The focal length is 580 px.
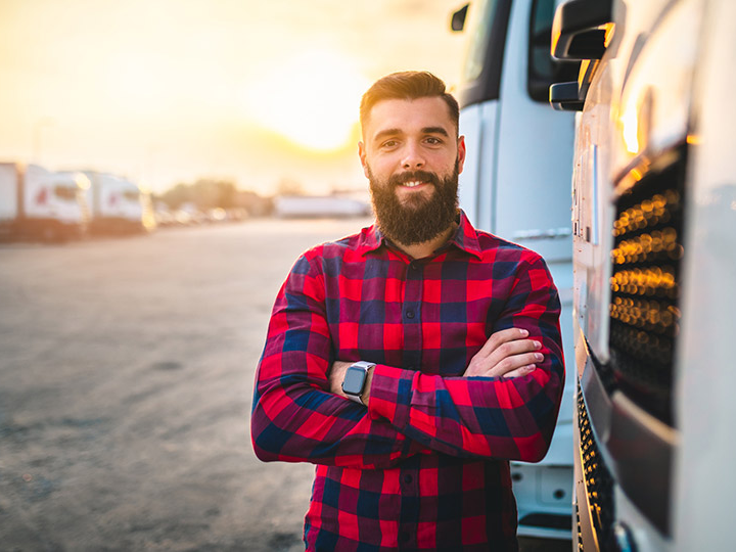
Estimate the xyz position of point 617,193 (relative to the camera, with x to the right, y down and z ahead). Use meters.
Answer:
(0.46, -0.15, 1.05)

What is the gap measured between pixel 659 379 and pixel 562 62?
2.06 meters

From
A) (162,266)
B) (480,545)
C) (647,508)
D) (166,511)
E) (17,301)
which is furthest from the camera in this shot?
(162,266)

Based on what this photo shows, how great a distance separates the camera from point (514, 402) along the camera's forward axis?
1.47 metres

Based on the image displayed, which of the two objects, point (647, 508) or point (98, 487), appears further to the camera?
point (98, 487)

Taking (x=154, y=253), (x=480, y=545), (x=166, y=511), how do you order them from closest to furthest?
(x=480, y=545) < (x=166, y=511) < (x=154, y=253)

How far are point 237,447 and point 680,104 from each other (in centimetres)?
373

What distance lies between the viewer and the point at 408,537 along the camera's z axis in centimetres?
157

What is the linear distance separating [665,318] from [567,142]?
1.88m

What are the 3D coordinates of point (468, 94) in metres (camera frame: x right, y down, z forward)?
(0.49, -0.87, 2.77)

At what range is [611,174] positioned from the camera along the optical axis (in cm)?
109

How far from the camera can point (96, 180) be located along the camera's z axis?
31068 millimetres

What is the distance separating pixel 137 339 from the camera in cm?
712

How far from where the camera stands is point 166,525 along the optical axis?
2.95 m

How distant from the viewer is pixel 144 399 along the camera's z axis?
194 inches

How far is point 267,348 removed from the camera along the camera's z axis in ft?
5.75

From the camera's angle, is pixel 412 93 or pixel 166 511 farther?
pixel 166 511

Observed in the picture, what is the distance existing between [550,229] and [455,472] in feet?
4.18

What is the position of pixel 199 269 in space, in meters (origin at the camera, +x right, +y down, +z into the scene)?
(-4.20, -0.16, 14.79)

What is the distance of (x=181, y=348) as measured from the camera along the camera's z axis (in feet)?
22.0

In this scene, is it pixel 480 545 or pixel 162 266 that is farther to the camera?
pixel 162 266

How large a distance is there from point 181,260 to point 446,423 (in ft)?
55.3

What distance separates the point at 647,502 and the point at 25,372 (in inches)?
244
